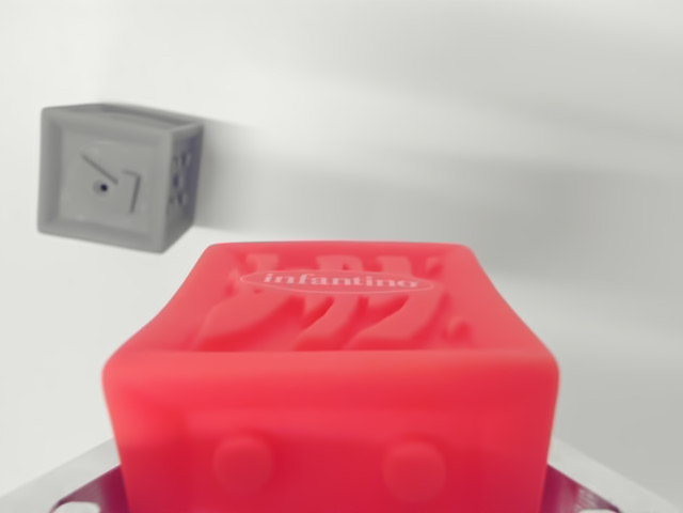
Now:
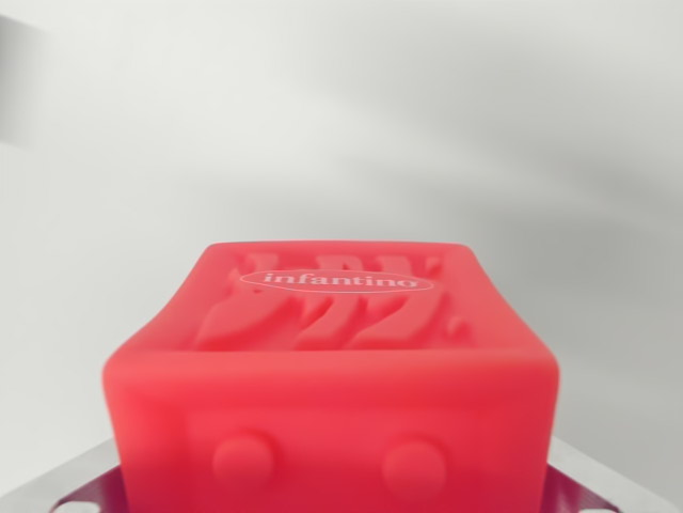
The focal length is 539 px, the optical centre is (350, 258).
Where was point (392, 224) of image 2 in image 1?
[586, 240]
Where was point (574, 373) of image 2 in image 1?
out of view
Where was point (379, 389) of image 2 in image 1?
moved
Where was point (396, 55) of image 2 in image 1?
[576, 85]
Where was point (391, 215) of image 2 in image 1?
[584, 231]
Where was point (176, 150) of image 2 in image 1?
[380, 209]
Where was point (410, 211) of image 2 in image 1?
[602, 224]
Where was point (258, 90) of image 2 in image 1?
[450, 142]
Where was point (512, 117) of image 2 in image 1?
out of view
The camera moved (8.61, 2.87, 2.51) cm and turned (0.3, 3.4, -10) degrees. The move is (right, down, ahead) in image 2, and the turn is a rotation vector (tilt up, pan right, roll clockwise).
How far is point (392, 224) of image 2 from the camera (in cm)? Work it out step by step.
In image 1: (586, 240)
Lens distortion: small
Without the rotation = (586, 240) rotated by (-0.3, -3.4, 10) degrees = (548, 281)
Shift in x = 548 − 392 = 156 px
Pixels from centre = 548 − 350 = 198 px
Depth = (focal length × move right − pixels from centre × move ahead) / shift = (539 × 8.61 − 198 × 2.51) / 156 = (4640.79 − 496.98) / 156 = 4143.81 / 156 = 26.6 cm
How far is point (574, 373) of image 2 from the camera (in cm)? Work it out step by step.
In image 1: out of view, so can't triangulate
Depth by eye ≈ 29.0 cm
